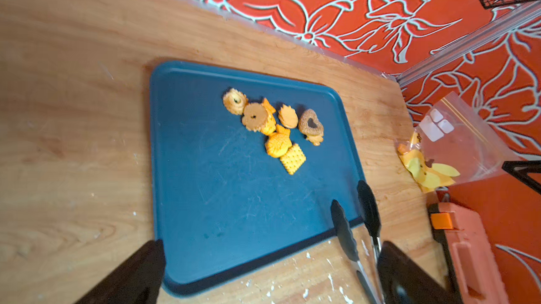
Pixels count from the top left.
Distance from the fingertips to the yellow square cracker at pixel (293,158): 0.256 meters.
To center on the dark blue tray at pixel (237,214), the arm must translate left.
Along the tool axis, the dark blue tray at pixel (237,214) sits beyond the tool tip by 0.139 meters.
